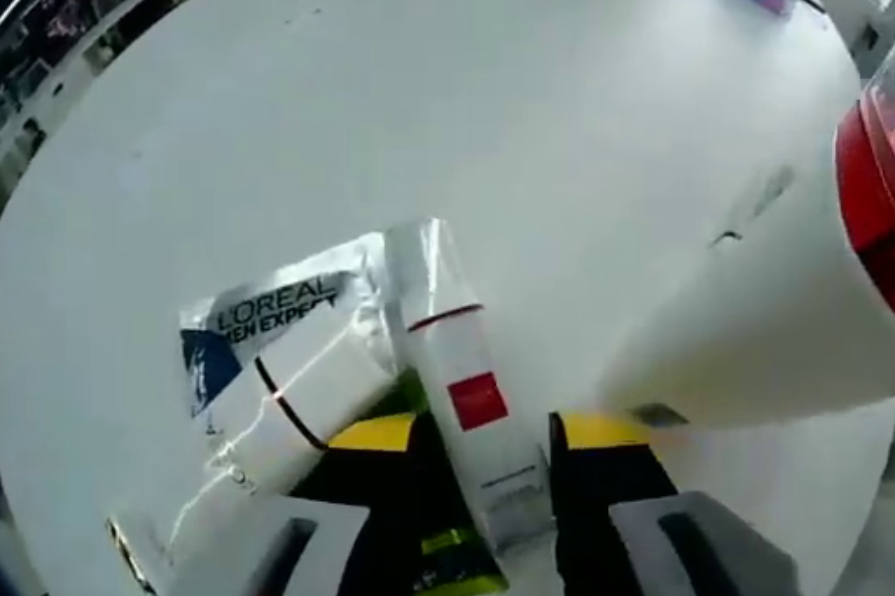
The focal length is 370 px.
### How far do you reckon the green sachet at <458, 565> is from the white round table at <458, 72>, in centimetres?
26.7 centimetres

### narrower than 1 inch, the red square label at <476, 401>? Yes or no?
Yes

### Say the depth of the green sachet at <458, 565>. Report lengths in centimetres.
10.1 centimetres

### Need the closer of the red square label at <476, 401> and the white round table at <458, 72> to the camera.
The red square label

